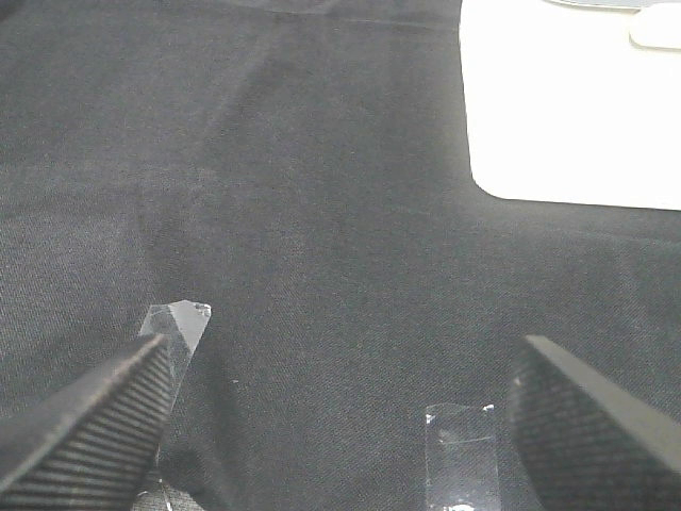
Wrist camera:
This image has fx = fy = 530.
quick q: point (269, 86) farther from cam than point (620, 406)?
Yes.
Point (461, 73) is how far from the camera? Give it in cm. Roughly is fine.
Approximately 62 cm.
How far off is point (401, 411) from whoever took this picture? Give it in cm. Roughly is fine.
Approximately 37 cm.
As seen in the photo, which lies farther from the camera: point (535, 214) or point (546, 89)?
Point (546, 89).
From the camera, how far is point (479, 131)? Give it in cm. Roughly is fine.
Approximately 55 cm.
